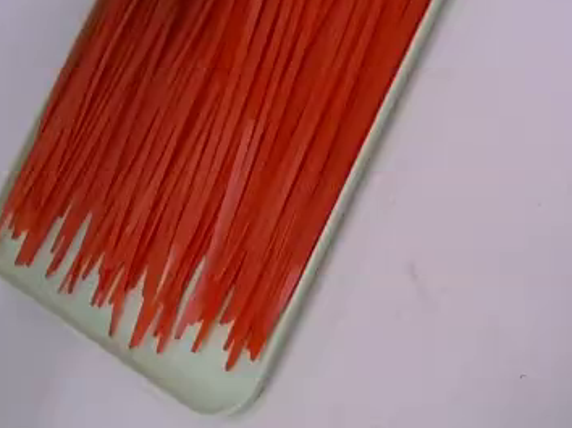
Of the surface at 46,260 and the tray seen at 207,386, which is a longer way from the camera? -> The surface at 46,260.
Report the depth value at the surface at 105,92. -> 46.2 centimetres.
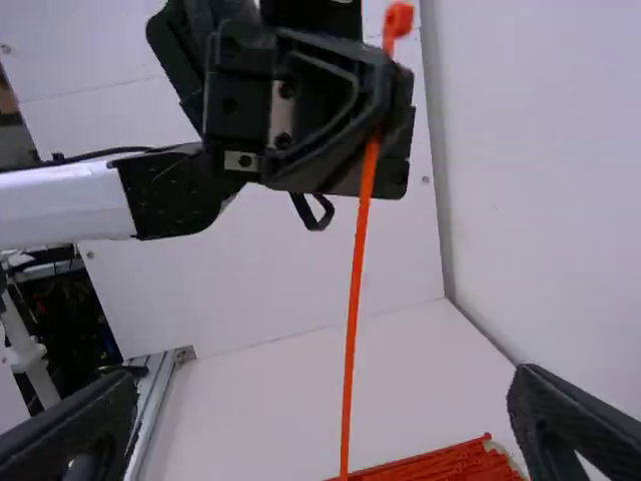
Of the surface at 512,403 and the surface at 266,346, which is a longer way from the camera? -> The surface at 266,346.
Report the depth value at the surface at 426,277. -> 94.4 centimetres.
